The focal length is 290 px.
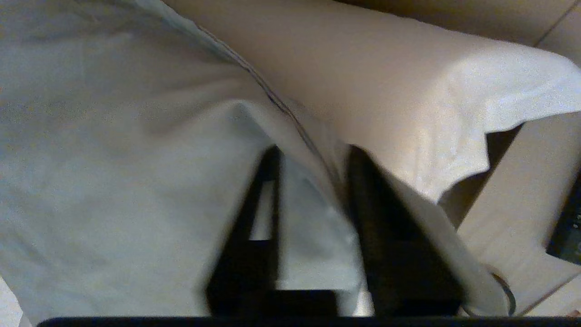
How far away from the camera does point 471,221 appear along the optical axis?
350 mm

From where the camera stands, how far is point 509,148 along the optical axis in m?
0.311

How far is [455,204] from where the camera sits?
370 millimetres

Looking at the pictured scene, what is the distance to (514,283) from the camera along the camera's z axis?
1.106 feet

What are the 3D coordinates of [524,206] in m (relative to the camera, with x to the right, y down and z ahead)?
(0.253, 0.044, 0.320)

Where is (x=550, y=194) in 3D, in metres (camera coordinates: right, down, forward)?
(0.270, 0.029, 0.307)

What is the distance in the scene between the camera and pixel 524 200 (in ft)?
1.045

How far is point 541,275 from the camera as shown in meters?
0.326

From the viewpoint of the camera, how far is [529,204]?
0.318 metres

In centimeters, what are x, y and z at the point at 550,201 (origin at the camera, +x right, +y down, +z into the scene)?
(27.1, 3.7, 30.8)

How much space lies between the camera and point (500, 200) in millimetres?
329

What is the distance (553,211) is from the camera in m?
0.310
